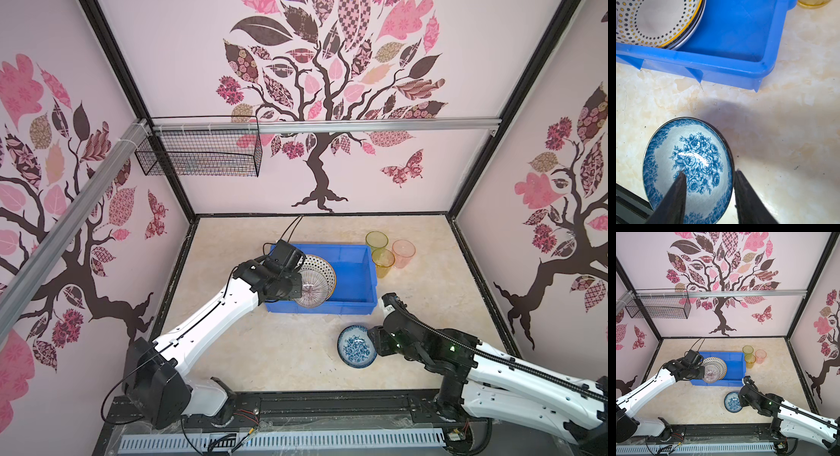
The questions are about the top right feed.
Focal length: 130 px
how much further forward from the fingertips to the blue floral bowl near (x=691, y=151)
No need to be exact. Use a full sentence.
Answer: The remaining forward travel before the fingers are even with the blue floral bowl near (x=691, y=151) is 3 in.
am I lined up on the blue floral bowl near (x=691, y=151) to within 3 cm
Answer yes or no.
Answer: no
